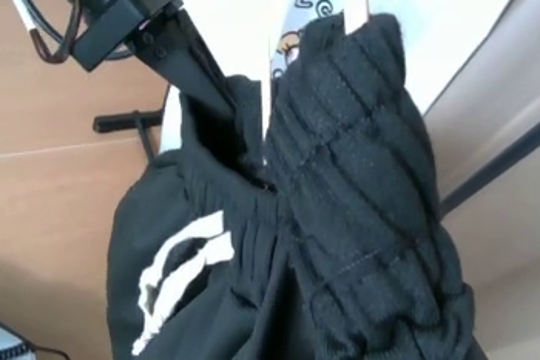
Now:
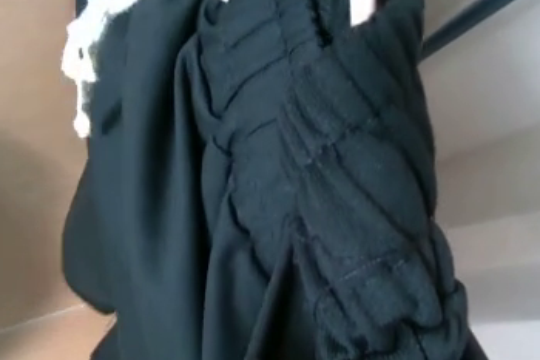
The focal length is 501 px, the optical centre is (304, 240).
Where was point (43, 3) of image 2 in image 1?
[126, 181]
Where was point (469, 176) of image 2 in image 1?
[515, 296]
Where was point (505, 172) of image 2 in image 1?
out of view
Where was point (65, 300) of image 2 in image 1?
out of view
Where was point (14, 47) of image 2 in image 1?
[102, 219]
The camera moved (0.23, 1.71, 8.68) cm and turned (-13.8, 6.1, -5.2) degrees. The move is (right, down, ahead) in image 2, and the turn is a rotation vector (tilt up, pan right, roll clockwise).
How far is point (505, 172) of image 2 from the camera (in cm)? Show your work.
Match in image 1: out of view, so can't triangulate
Depth ≈ 75.8 cm
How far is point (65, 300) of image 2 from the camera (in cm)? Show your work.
Match in image 1: out of view, so can't triangulate
Depth ≈ 104.7 cm
